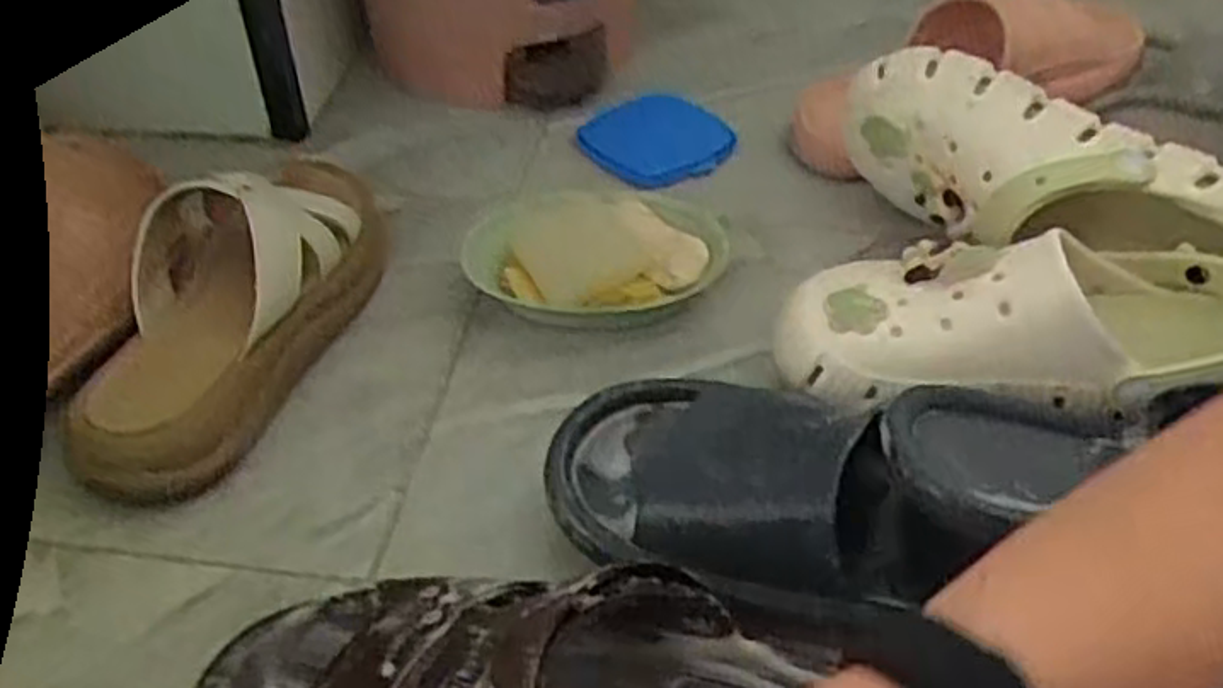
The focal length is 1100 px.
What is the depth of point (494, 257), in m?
0.629
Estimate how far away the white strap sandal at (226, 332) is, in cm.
60.5
